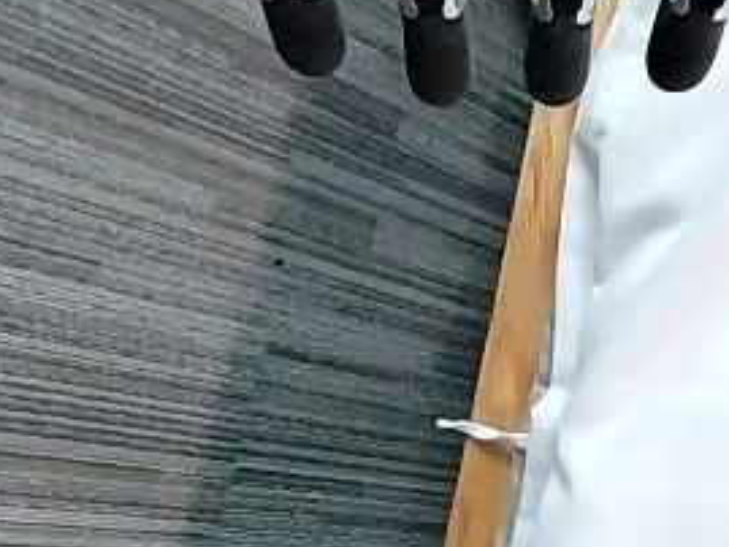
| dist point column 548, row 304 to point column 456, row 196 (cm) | 38.5 |
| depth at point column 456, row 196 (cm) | 84.4 |
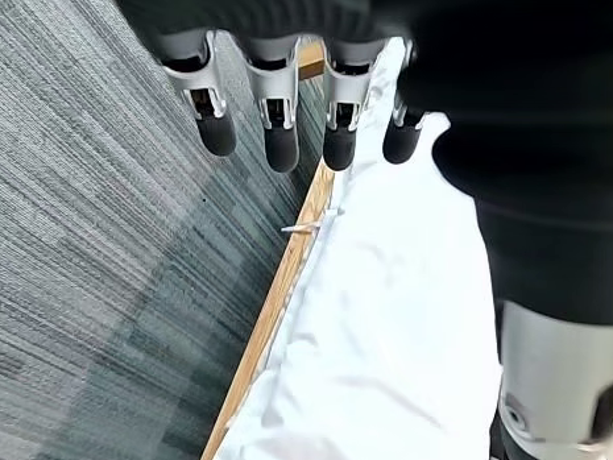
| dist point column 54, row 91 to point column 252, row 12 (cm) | 77.9 |
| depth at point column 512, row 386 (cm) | 9.2 |
